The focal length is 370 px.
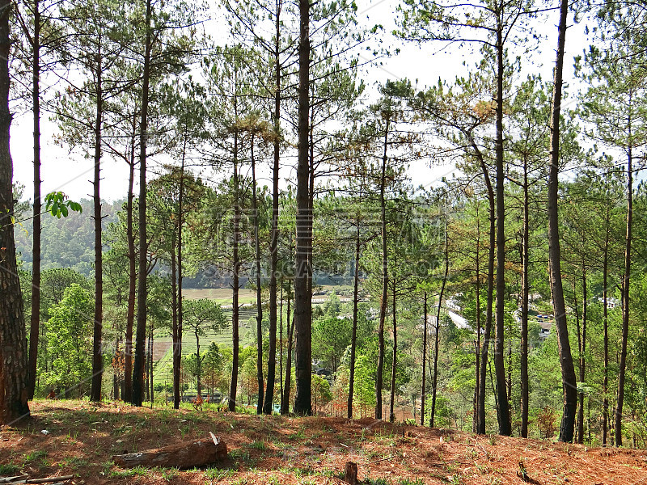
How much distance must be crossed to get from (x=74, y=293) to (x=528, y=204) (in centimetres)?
2262

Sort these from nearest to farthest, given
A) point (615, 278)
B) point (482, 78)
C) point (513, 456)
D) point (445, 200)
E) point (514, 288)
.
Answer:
point (513, 456), point (482, 78), point (445, 200), point (615, 278), point (514, 288)

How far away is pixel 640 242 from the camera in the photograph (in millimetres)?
12273

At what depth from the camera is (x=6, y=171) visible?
17.7ft

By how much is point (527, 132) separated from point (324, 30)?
6402 millimetres

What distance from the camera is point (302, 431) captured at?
5.57 m

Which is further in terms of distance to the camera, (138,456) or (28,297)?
(28,297)

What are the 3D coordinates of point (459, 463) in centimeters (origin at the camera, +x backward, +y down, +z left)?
(-434, 259, -159)

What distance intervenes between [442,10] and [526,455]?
788cm

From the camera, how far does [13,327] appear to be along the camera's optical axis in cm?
529

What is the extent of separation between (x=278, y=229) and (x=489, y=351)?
39.3 ft

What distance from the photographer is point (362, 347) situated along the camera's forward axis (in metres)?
28.1

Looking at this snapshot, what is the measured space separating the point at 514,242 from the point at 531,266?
247 centimetres

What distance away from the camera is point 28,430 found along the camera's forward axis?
5082mm

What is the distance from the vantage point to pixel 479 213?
534 inches

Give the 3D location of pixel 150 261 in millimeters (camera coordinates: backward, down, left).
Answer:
(-12773, 655, 5981)

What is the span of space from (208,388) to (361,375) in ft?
64.7

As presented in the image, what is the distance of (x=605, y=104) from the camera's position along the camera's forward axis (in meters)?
10.1

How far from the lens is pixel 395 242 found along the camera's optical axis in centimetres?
1359

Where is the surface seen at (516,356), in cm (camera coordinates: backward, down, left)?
(-1823, 563, -949)

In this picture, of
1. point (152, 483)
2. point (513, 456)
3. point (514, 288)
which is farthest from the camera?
point (514, 288)

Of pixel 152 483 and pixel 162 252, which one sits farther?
pixel 162 252

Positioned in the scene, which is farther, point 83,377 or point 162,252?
point 83,377
